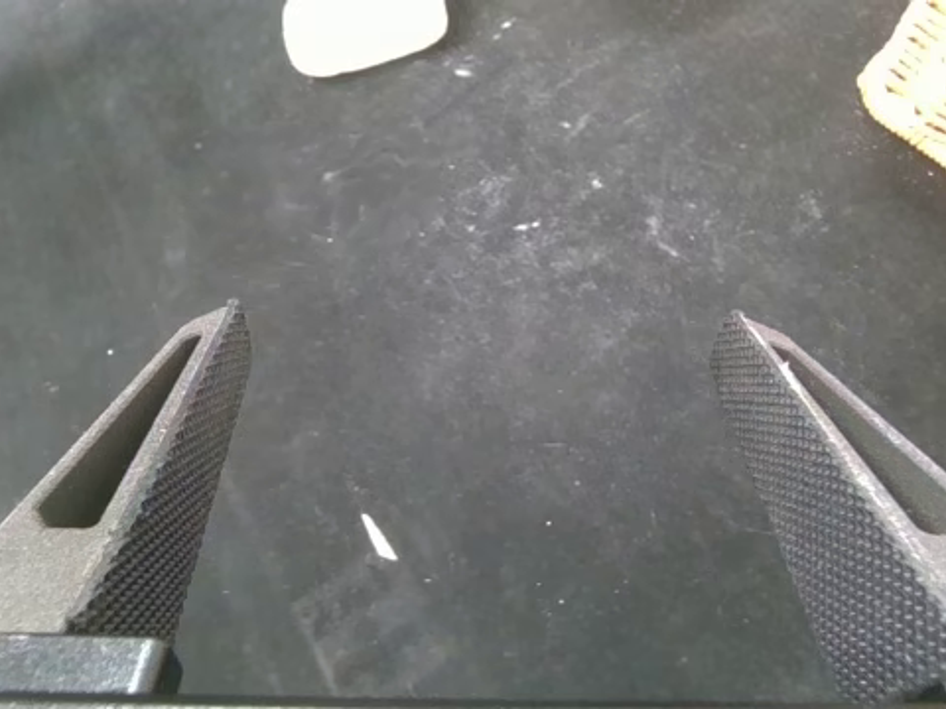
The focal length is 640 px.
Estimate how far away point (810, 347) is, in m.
0.243
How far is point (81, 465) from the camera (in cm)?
9.6
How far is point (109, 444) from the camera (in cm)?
10.1
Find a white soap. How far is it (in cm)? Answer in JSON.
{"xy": [347, 36], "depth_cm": 33.4}
